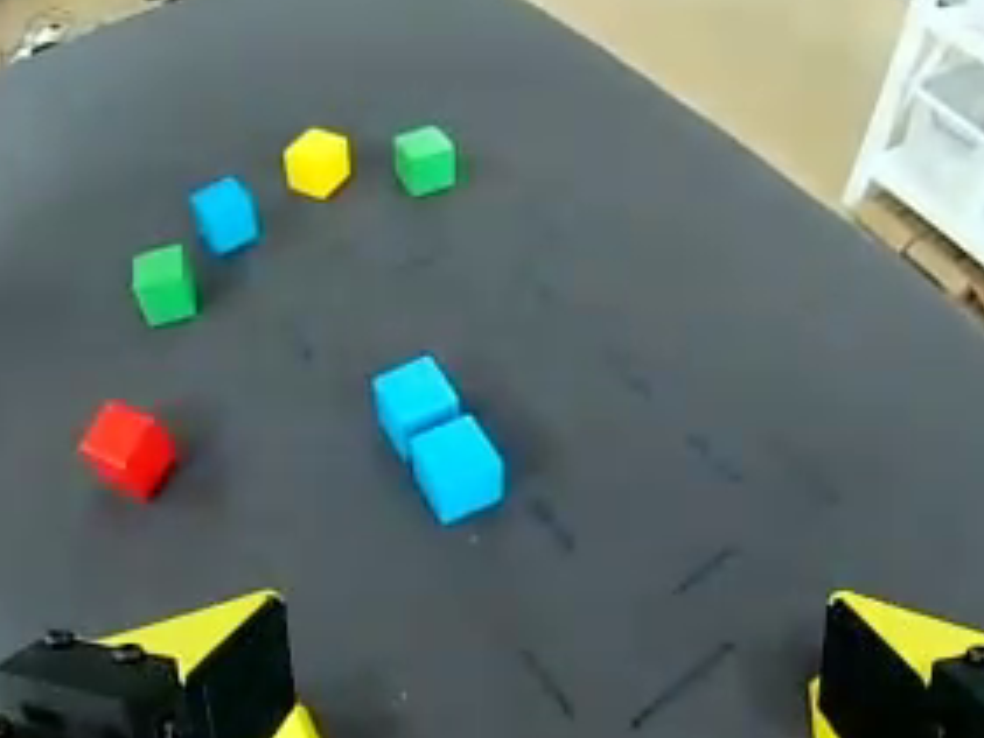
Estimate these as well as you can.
Q: Which lies at a shorter distance from the camera: the blue cube at x=456, y=459 or the green cube at x=425, y=152?
1. the blue cube
2. the green cube
A: 1
Q: How wide should I open the fingers to get around the blue cube at x=456, y=459?
A: 3.5 cm
Q: please estimate depth for the red cube at x=127, y=449
1. 6.5 cm
2. 13.6 cm
3. 28.3 cm
4. 3.1 cm
A: 3
